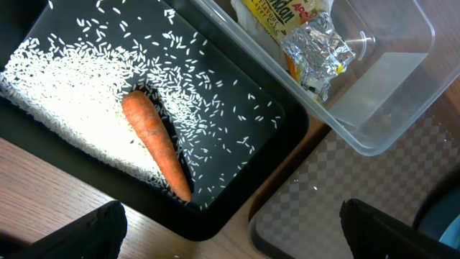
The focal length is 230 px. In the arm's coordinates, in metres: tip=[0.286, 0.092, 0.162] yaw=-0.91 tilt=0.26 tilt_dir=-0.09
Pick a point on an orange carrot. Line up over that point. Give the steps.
Orange carrot: pixel (139, 111)
Where the gripper would land: (203, 119)
Offset right in the image: about -0.061 m
Offset up in the image: about 0.017 m
Image right, in the arm's axes = (cos(yaw), sin(yaw)) = (cos(-0.91), sin(-0.91)) = (0.614, -0.790)
Image up, in the arm's axes = (-sin(yaw), cos(yaw)) = (0.790, 0.614)
Move = offset right * image right + offset up * image up = -0.061 * (0.614, -0.790) + 0.017 * (0.790, 0.614) = (-0.024, 0.059) m
New position = tip + move = (0.286, 0.092) + (-0.024, 0.059) = (0.262, 0.151) m
Length of the move = sqrt((-0.024)^2 + 0.059^2) = 0.064 m
Lined up before moving (within 0.02 m)? 0.064 >= 0.02, so no
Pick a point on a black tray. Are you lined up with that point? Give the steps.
Black tray: pixel (197, 224)
Where the gripper would land: (203, 119)
Offset right in the image: about -0.011 m
Offset up in the image: about -0.128 m
Image right, in the arm's axes = (cos(yaw), sin(yaw)) = (cos(-0.91), sin(-0.91)) = (0.614, -0.790)
Image up, in the arm's axes = (-sin(yaw), cos(yaw)) = (0.790, 0.614)
Move = offset right * image right + offset up * image up = -0.011 * (0.614, -0.790) + (-0.128) * (0.790, 0.614) = (-0.108, -0.070) m
New position = tip + move = (0.286, 0.092) + (-0.108, -0.070) = (0.178, 0.022) m
Length of the move = sqrt((-0.108)^2 + (-0.070)^2) = 0.129 m
Lined up (within 0.02 m)? 0.129 >= 0.02, so no
